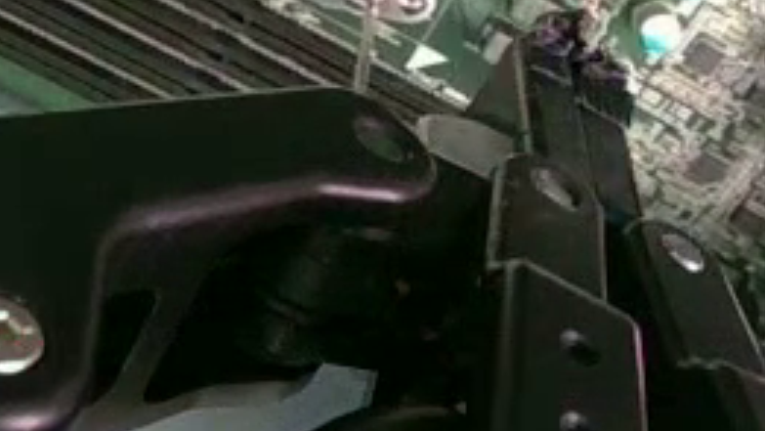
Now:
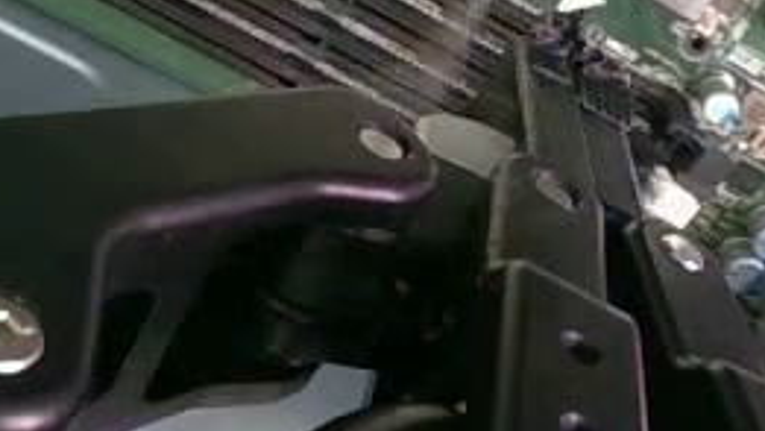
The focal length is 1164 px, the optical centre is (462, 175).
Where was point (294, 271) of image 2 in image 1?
on the gripper
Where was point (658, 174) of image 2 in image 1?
hidden
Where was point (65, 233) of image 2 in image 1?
on the gripper
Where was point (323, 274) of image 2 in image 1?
on the gripper
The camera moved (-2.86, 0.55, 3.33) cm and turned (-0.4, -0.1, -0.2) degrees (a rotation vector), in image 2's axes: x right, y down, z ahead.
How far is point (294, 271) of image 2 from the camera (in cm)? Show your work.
Match in image 1: it moves with the camera, so can't triangulate
Depth ≈ 10.6 cm
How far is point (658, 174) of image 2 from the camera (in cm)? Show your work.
Match in image 1: hidden, so can't triangulate
Depth ≈ 21.2 cm
